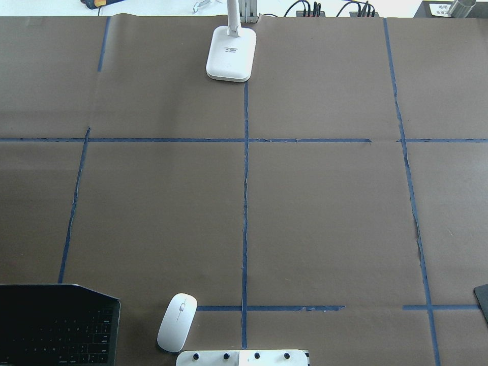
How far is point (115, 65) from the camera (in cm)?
97.1
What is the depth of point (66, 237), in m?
0.80
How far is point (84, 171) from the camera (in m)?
0.86
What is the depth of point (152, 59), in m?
0.98
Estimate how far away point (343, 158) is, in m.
0.89
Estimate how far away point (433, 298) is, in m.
0.77
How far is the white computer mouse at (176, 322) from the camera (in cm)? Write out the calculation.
Endpoints: (167, 350), (186, 294)
Physical size: about 11.7 cm
Size in pixels = sqrt((186 - 167)^2 + (350 - 294)^2) = 59 px
Focal length: about 360 px
Distance from the camera = focal length * physical size / size in pixels = 360 * 11.7 / 59 = 71.4 cm
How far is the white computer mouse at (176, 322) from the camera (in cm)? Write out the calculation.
Endpoints: (163, 317), (190, 327)
Physical size: about 5.8 cm
Size in pixels = sqrt((190 - 163)^2 + (327 - 317)^2) = 29 px
Distance from the camera = focal length * physical size / size in pixels = 360 * 5.8 / 29 = 72.0 cm
